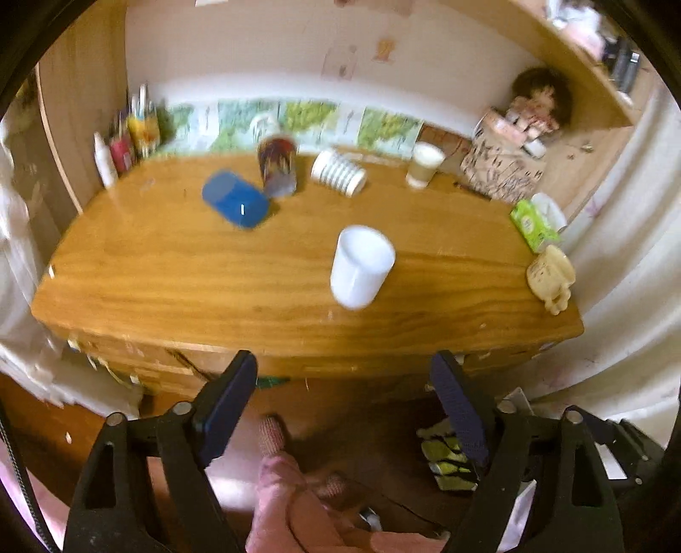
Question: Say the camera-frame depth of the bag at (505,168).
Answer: Close to 0.512 meters.

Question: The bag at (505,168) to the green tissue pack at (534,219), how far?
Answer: About 0.148 meters apart.

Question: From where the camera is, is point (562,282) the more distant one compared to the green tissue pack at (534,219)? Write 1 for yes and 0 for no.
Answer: 0

